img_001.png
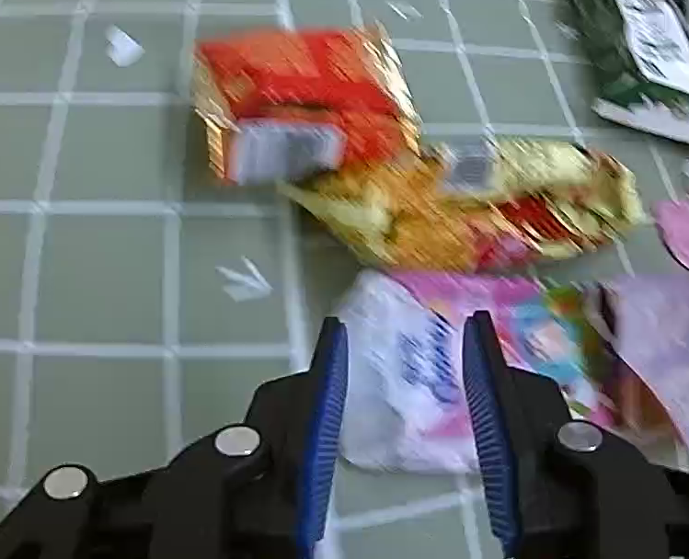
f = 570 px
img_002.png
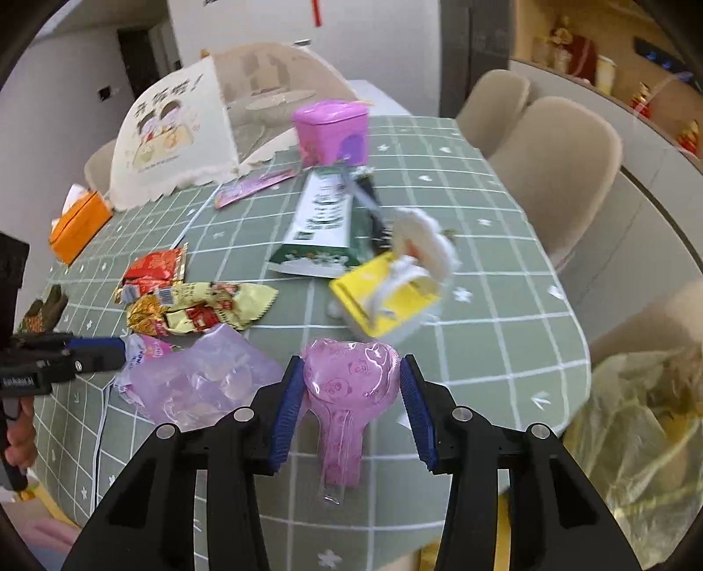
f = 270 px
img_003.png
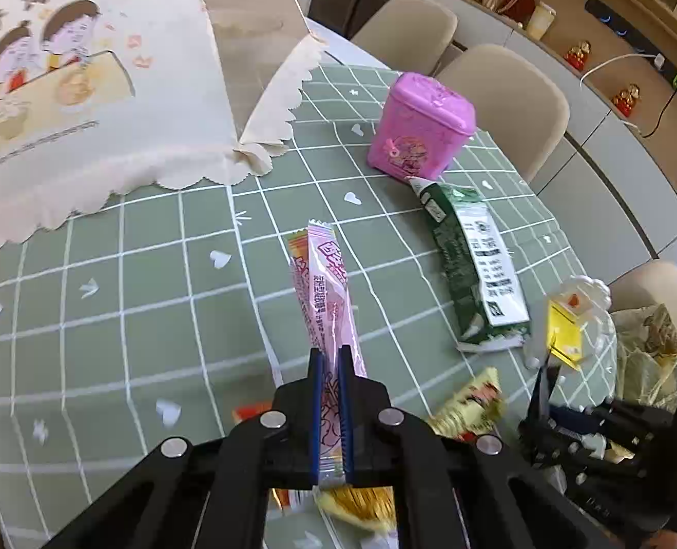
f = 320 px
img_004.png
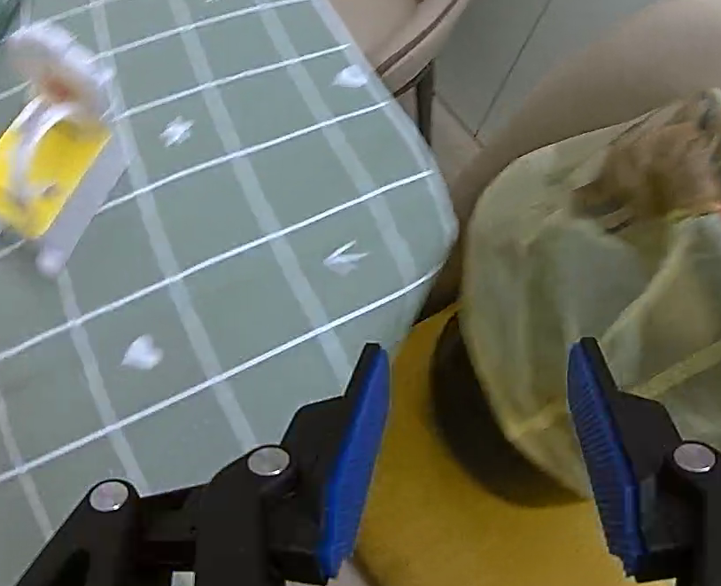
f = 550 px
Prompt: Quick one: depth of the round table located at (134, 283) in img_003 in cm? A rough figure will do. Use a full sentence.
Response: The round table located at (134, 283) in img_003 has a depth from the camera of 18 cm.

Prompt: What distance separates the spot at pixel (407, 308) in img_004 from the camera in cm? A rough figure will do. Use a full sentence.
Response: The camera is separated from the spot at pixel (407, 308) in img_004 by 24 cm.

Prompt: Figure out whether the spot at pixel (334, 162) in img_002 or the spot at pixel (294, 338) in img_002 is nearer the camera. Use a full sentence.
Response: Out of the spot at pixel (294, 338) in img_002 and the spot at pixel (334, 162) in img_002, closest to the camera is the spot at pixel (294, 338) in img_002.

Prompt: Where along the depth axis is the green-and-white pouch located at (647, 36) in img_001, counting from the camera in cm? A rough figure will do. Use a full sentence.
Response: The distance between the camera and the green-and-white pouch located at (647, 36) in img_001 comes out to 25 cm.

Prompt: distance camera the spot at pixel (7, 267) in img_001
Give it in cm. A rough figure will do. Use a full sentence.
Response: Relative to the camera, the spot at pixel (7, 267) in img_001 sits at a depth of 17 cm.

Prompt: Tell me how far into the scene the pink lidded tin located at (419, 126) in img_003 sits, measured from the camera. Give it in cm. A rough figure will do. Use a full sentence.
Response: The pink lidded tin located at (419, 126) in img_003 appears at a camera distance of 24 cm.

